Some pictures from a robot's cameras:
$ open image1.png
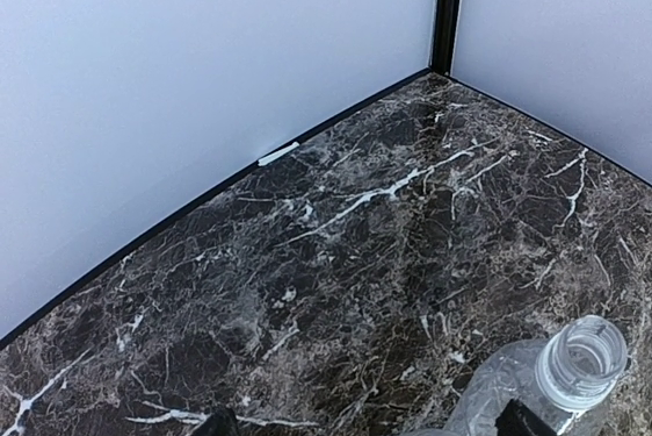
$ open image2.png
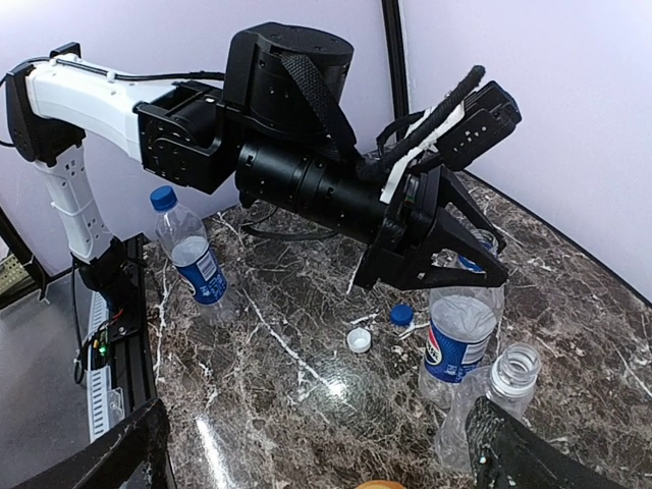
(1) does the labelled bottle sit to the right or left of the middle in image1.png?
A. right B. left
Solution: A.
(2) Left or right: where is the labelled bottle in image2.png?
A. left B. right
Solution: A.
